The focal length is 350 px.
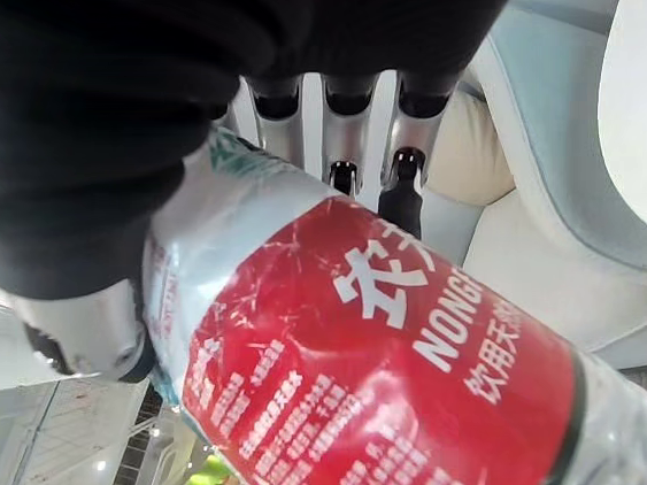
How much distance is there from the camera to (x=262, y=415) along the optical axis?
0.205ft

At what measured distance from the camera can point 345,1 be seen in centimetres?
6.1

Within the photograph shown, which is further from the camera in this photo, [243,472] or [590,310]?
[590,310]

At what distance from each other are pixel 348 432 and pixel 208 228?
48 millimetres

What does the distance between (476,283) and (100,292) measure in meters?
0.078

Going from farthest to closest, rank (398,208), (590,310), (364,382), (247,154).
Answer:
(590,310), (398,208), (247,154), (364,382)

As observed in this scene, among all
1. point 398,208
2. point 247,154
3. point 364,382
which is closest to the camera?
point 364,382

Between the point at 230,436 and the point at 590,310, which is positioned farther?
the point at 590,310

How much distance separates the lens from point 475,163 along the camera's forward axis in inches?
30.86

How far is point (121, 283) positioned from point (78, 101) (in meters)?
0.034

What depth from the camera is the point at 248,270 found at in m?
0.069

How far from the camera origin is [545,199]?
55.0cm

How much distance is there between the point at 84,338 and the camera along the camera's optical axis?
0.066 metres

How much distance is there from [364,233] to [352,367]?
2.8 centimetres

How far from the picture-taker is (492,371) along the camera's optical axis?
0.064 m

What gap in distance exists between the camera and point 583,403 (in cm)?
6.3

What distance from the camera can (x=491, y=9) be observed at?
6.9 cm

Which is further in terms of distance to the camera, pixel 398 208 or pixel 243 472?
pixel 398 208

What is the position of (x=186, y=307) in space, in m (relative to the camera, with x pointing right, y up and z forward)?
(-0.028, -0.014, 0.070)

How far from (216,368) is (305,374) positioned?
0.018 metres

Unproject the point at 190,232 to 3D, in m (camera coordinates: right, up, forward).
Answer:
(-0.028, 0.002, 0.071)

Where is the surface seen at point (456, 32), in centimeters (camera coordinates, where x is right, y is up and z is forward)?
(2.6, 4.2, 7.3)
